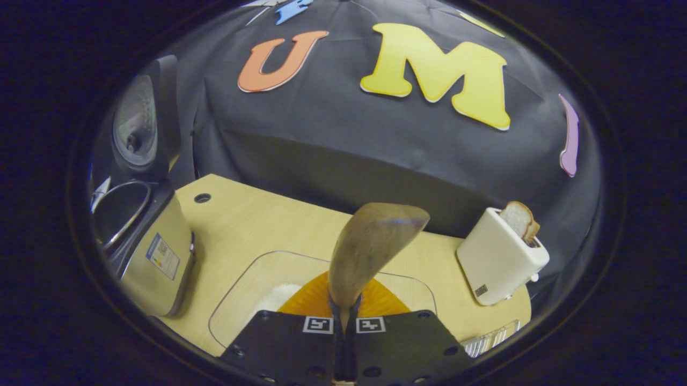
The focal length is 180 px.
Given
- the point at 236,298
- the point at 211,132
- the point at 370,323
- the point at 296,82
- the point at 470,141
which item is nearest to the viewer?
the point at 370,323

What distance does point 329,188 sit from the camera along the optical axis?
0.519 metres

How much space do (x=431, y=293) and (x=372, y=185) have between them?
33.5 centimetres

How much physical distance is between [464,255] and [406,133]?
366mm

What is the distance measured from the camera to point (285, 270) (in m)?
0.272

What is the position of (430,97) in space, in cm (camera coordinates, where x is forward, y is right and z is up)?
(29.7, 21.0, 29.6)

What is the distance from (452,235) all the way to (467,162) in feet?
0.857

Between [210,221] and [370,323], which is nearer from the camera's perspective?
[370,323]

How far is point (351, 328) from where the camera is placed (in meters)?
0.066

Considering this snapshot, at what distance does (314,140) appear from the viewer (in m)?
0.449

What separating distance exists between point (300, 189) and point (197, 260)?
1.305 ft

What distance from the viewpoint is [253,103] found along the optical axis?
1.463 ft

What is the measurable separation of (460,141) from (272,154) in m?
0.541

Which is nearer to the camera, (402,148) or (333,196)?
(402,148)

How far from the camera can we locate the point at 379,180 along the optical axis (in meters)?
0.451

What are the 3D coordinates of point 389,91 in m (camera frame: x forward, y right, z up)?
(0.324, 0.119, 0.321)

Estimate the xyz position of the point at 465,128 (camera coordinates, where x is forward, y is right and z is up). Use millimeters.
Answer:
(299, 294, 216)

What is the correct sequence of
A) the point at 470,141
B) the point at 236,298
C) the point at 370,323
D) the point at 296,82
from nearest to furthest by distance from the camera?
the point at 370,323
the point at 236,298
the point at 470,141
the point at 296,82

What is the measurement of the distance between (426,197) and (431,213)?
2.32 inches

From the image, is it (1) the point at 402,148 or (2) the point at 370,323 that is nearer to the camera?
(2) the point at 370,323

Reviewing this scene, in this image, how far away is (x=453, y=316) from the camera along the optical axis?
0.699ft

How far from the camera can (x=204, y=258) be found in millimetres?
244

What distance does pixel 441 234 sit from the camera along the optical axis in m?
0.480
